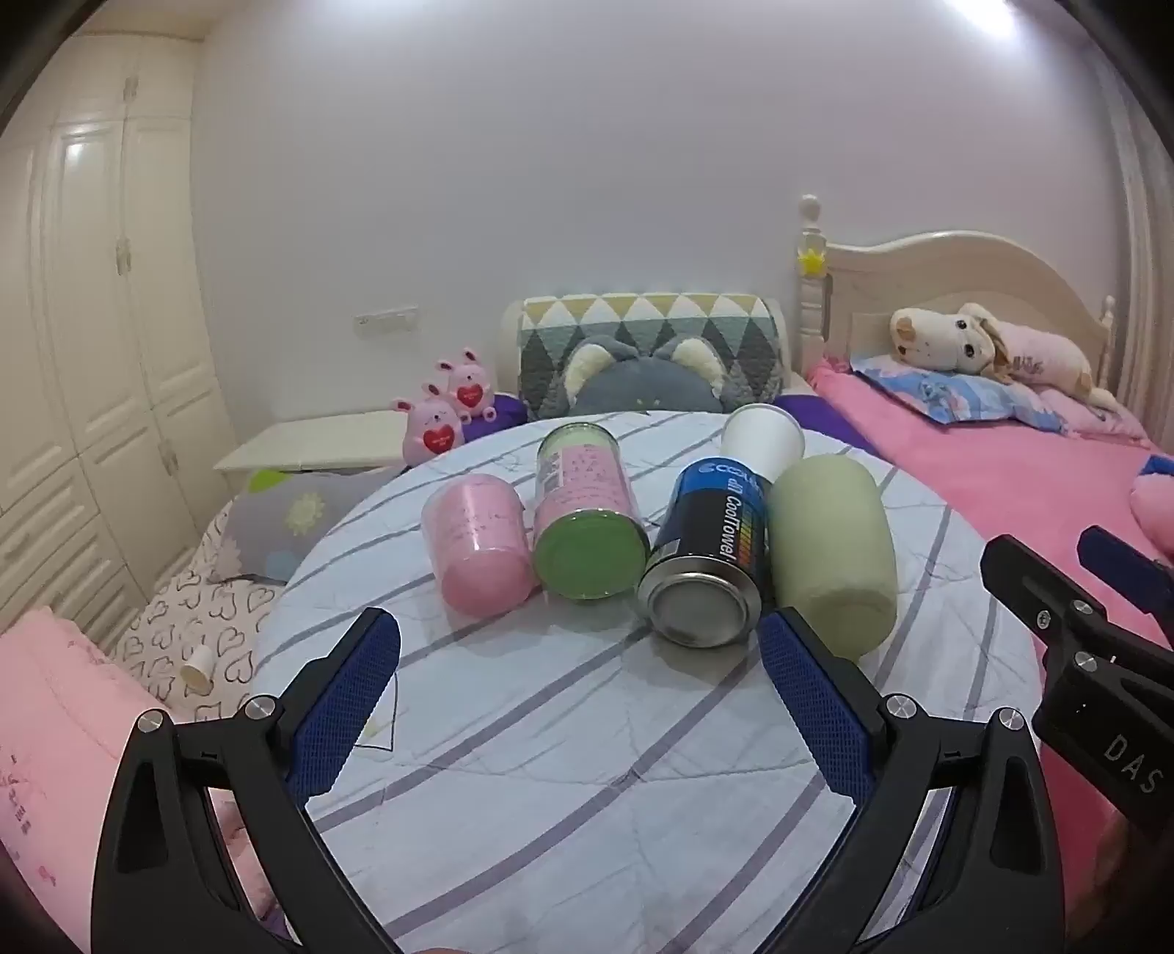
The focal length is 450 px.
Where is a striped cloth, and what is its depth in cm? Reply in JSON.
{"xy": [585, 787], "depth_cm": 15.7}
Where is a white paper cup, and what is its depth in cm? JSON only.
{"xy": [764, 439], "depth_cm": 31.3}
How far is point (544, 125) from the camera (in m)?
0.946
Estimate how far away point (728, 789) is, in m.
0.149
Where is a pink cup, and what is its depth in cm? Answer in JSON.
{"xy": [475, 531], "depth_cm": 24.5}
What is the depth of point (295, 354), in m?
1.378
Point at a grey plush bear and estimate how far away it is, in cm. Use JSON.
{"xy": [609, 376], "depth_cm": 97.7}
